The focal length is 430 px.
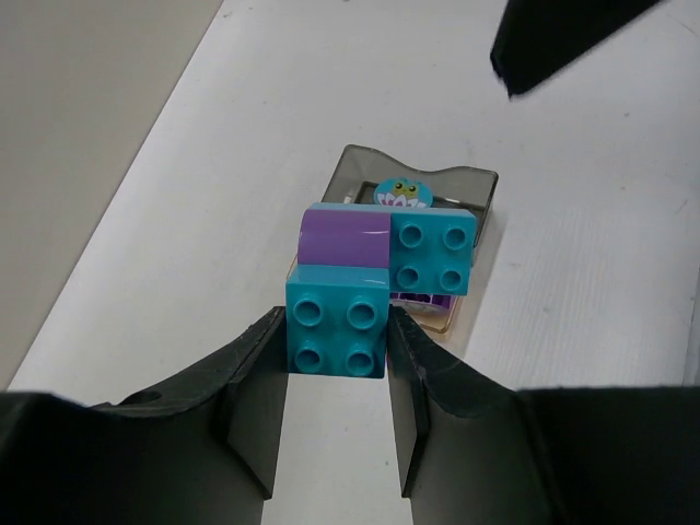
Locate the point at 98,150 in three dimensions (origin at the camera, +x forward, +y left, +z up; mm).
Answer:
(563, 337, 157)

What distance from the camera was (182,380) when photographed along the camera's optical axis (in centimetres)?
8.5

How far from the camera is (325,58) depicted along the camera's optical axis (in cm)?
59.2

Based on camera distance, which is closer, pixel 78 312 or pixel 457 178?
pixel 457 178

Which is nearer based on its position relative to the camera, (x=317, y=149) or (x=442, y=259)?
(x=442, y=259)

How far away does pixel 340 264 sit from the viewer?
0.479 feet

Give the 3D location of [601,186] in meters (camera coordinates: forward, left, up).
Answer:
(0.433, -0.253, 0.084)

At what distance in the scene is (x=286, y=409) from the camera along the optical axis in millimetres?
434

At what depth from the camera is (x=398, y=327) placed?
0.392 ft

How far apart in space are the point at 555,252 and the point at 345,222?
33.8cm

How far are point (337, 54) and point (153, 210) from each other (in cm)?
33.0

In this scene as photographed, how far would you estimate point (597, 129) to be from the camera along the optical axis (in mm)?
455

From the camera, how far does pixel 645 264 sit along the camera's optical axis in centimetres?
39.7

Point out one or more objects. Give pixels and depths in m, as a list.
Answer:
- purple brick (345, 238): 0.148 m
- teal brick (338, 326): 0.130 m

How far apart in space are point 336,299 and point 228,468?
0.060 metres

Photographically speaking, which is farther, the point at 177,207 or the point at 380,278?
the point at 177,207

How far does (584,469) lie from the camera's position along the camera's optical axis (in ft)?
0.098
